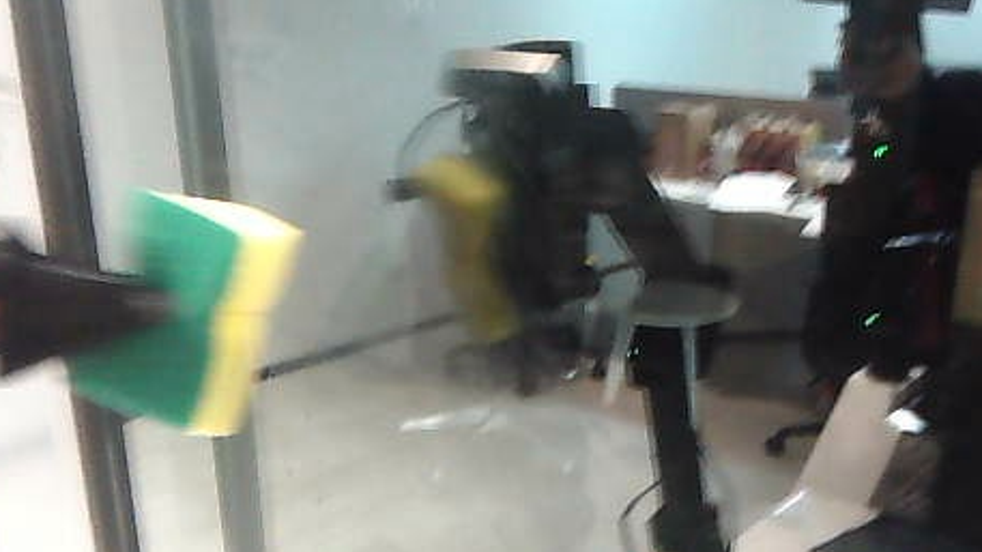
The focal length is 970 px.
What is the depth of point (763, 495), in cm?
321.0
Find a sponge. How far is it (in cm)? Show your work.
Pixel: (218, 254)
Edge pixels: (148, 414), (217, 202)
Apparent size = sqrt((217 - 148)^2 + (414 - 202)^2) = 223 px
True size ≈ 10.4 cm
Depth = focal length * true size / apparent size = 970 * 10.4 / 223 = 45.2 cm
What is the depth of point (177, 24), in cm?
64.2
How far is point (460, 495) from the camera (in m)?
3.153
